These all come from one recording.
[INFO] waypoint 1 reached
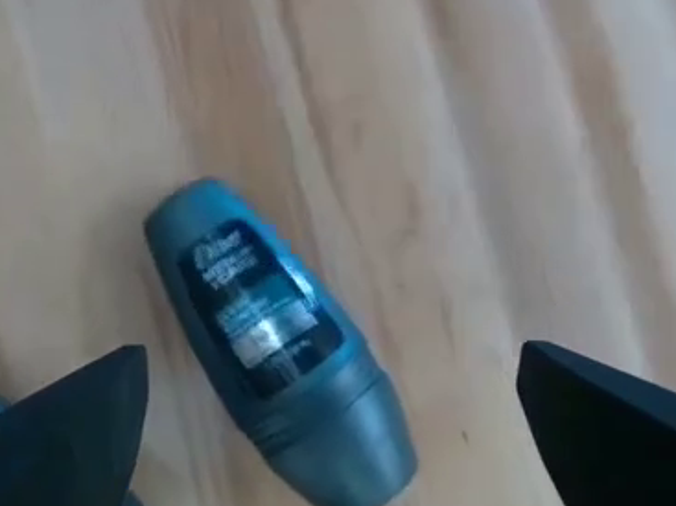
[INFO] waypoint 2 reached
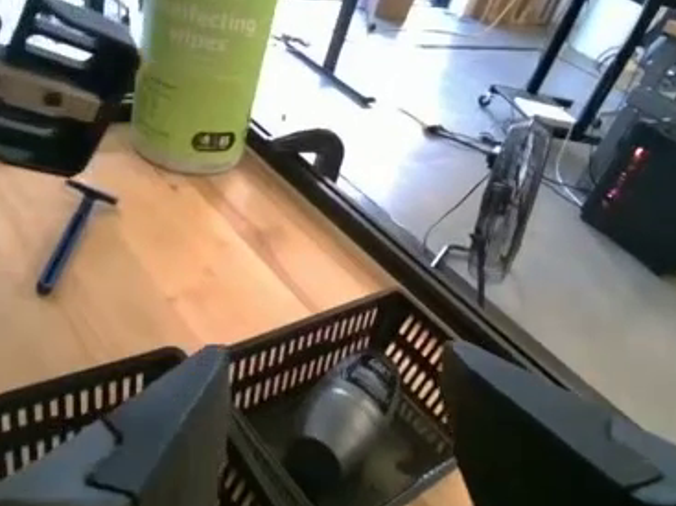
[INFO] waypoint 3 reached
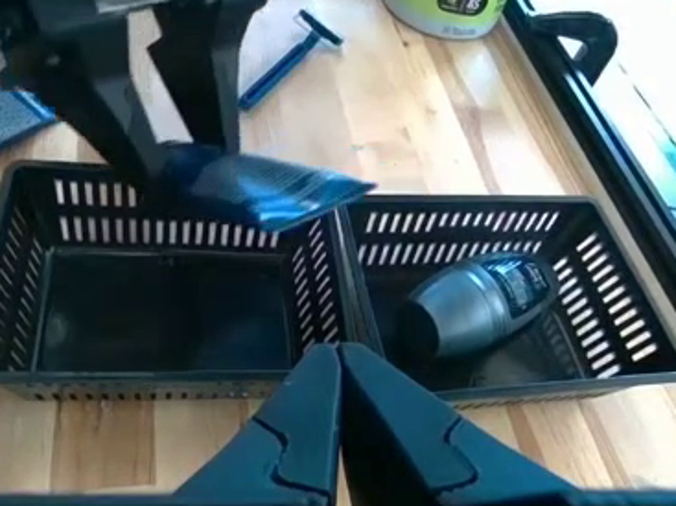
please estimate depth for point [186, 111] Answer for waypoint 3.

About 24.9 cm

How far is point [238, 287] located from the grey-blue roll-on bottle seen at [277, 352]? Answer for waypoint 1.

About 2.0 cm

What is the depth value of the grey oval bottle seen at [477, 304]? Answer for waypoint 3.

About 29.6 cm

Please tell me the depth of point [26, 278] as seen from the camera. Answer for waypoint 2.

About 36.3 cm

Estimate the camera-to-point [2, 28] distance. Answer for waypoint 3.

About 18.1 cm

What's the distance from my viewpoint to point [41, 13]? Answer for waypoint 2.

About 18.1 cm

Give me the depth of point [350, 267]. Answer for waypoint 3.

About 27.4 cm

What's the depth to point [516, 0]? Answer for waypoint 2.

About 551.5 cm

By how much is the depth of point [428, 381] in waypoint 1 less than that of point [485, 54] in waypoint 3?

30.7 cm

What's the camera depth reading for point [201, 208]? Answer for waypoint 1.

About 17.0 cm

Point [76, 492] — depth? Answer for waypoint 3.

About 23.7 cm

